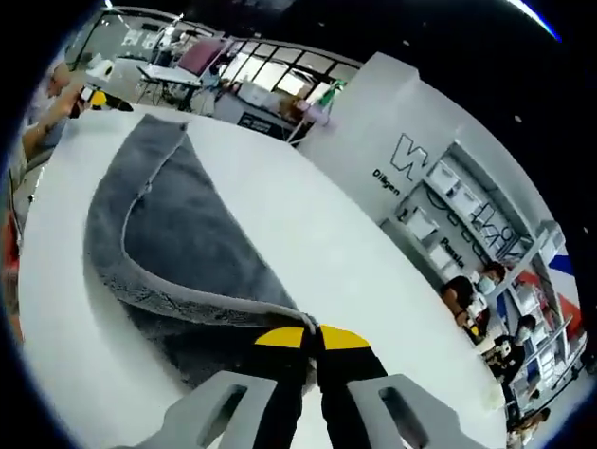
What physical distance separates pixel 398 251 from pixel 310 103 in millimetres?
2007

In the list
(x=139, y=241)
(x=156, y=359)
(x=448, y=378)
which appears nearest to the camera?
(x=156, y=359)

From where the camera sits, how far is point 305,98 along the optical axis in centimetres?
349.5

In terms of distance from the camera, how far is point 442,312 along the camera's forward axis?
2.111 ft

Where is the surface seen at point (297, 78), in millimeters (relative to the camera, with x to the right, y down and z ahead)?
(-71, -3216, 3559)

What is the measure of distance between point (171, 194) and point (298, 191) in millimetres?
430

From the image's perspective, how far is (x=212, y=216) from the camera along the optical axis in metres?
0.311

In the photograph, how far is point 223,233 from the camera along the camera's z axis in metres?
0.298

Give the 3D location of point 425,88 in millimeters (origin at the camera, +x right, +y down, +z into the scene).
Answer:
(1716, -1926, 1893)

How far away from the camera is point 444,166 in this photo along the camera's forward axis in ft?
5.030

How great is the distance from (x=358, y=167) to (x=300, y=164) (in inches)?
74.94

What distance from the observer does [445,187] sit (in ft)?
5.193

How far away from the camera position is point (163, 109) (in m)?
0.554

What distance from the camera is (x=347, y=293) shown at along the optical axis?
37.9 centimetres

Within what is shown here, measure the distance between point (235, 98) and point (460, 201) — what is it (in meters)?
2.761

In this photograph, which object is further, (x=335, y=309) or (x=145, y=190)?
(x=335, y=309)

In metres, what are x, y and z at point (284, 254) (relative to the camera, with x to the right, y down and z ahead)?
(-0.025, 0.055, 0.362)

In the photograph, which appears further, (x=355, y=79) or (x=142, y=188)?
(x=355, y=79)

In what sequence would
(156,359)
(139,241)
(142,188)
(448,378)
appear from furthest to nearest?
(448,378) → (142,188) → (139,241) → (156,359)

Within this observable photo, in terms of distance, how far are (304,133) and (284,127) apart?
0.396m

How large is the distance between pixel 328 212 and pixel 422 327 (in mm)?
483

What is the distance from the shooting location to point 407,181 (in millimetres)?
2305

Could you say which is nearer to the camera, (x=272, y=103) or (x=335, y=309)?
(x=335, y=309)
